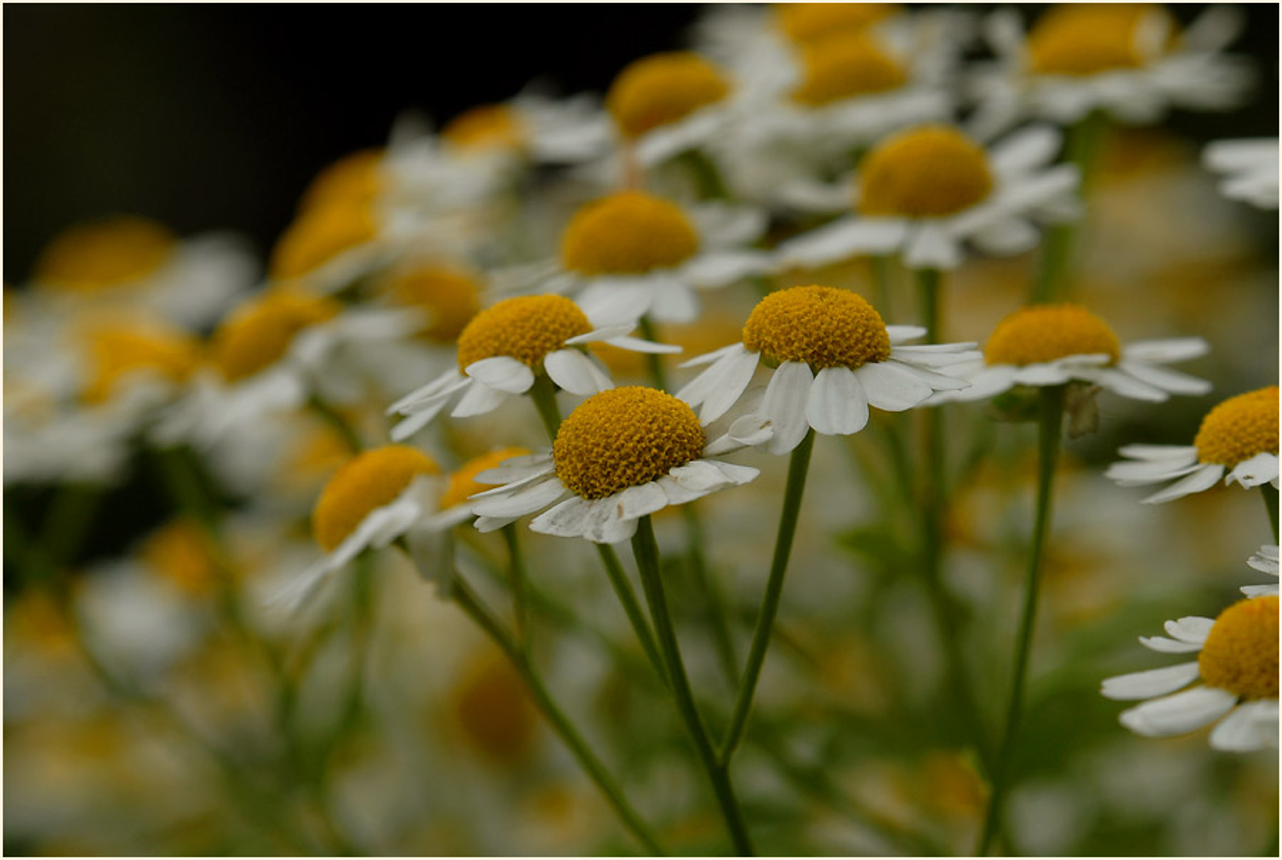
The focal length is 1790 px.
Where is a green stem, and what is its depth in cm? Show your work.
Location: (769, 594)
Edge pixels: (727, 762), (809, 432)
Size in pixels = √((809 − 727)² + (762 − 432)²) = 340 px
Physical size ≈ 2.2 cm
Depth = focal length × physical size ÷ size in pixels = 1790 × 2.2 ÷ 340 = 11.6 cm
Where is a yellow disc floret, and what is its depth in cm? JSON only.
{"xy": [624, 440], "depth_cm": 11.8}
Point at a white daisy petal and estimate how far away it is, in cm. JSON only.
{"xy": [1178, 712], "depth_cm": 11.1}
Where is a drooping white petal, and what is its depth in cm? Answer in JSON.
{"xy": [1150, 682], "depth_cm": 11.6}
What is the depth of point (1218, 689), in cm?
11.2
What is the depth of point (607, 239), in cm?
16.0
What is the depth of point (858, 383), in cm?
12.1
